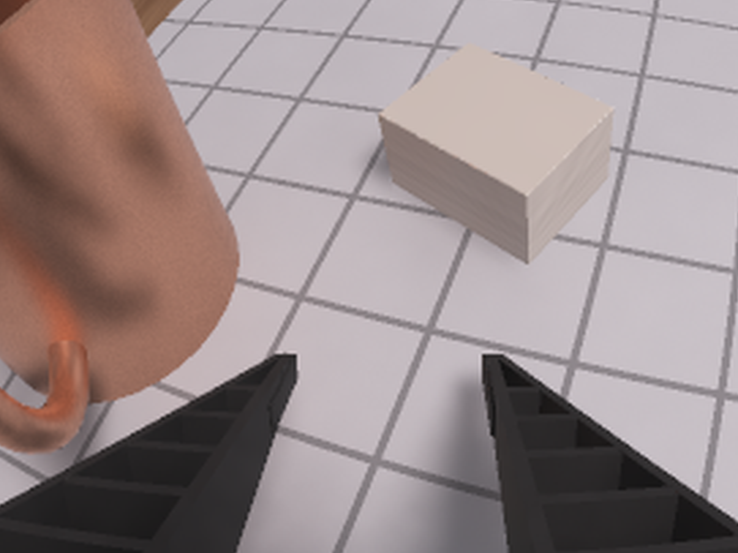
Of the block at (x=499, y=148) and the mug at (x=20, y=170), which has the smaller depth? The mug is closer.
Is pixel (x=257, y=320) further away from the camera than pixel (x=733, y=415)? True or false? True.
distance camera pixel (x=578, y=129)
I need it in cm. 18.1 cm.
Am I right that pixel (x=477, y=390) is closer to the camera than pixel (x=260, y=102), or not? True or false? True.
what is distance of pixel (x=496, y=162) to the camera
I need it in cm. It's roughly 17.9 cm from the lens.
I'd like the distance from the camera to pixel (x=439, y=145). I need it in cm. Its depth is about 18.6 cm.
